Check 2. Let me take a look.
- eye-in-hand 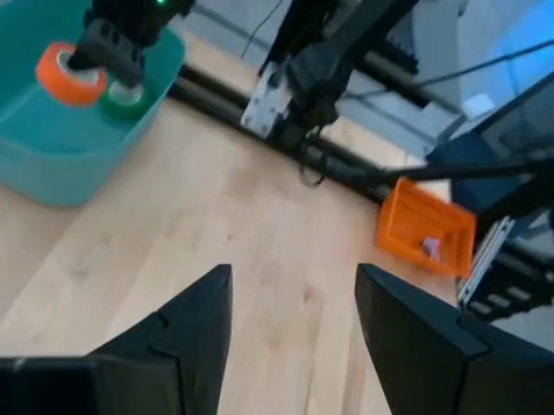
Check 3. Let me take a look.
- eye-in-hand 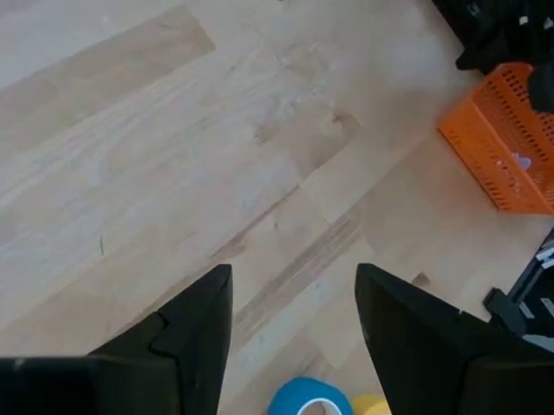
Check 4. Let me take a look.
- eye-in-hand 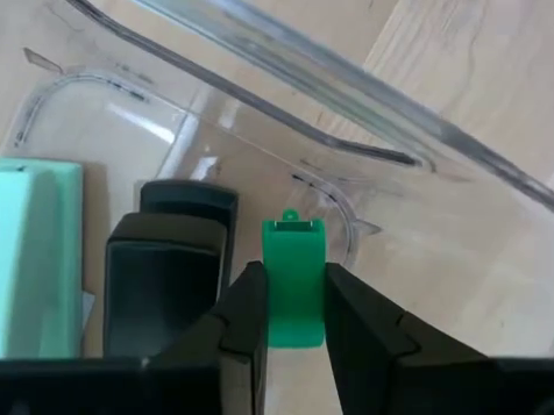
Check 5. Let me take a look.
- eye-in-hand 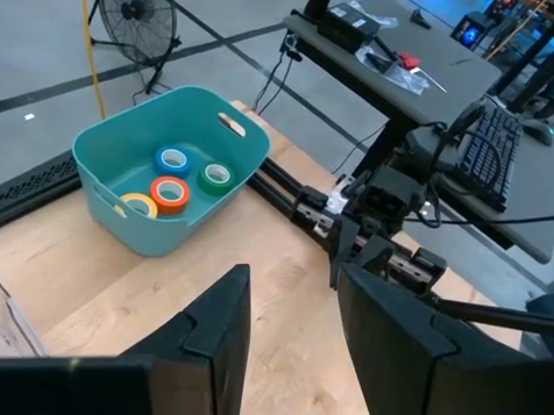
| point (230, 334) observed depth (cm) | 7.2 |
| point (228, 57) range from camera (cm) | 267.9 |
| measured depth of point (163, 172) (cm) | 63.6 |
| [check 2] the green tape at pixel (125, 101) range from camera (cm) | 52.2 |
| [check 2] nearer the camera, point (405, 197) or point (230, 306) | point (230, 306) |
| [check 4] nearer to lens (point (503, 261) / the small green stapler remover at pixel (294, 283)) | small green stapler remover at pixel (294, 283) |
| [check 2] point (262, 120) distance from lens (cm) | 62.4 |
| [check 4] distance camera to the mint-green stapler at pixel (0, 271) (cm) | 11.2 |
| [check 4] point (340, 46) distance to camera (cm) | 14.7 |
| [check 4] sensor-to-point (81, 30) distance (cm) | 13.8 |
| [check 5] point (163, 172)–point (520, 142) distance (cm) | 111.1 |
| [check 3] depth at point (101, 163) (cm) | 27.3 |
